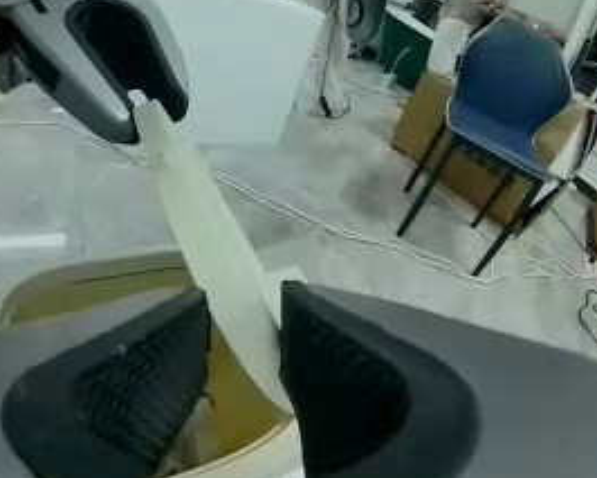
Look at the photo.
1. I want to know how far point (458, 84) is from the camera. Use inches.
roughly 48.4in
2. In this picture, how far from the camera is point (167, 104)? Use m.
roughly 0.204m
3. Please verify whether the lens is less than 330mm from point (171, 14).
no
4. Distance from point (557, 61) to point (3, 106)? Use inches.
roughly 83.2in
